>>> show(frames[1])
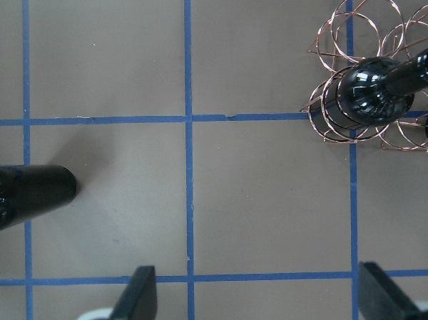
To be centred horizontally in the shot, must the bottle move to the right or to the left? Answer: left
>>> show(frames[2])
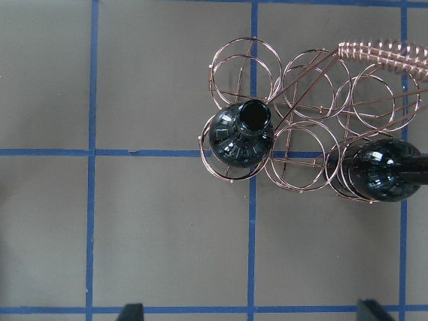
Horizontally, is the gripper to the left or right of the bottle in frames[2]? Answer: left
